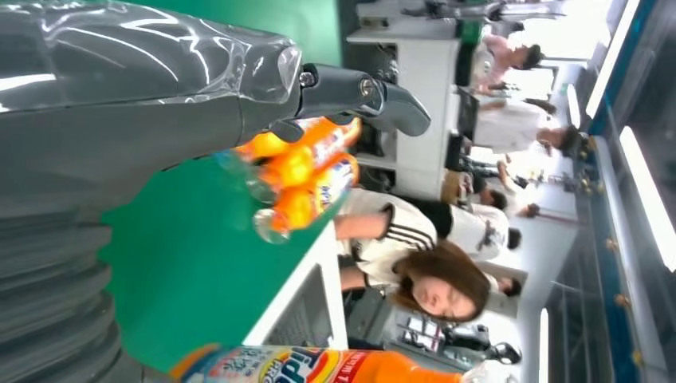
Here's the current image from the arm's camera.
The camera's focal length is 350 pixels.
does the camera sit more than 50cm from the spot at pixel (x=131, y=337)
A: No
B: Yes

A

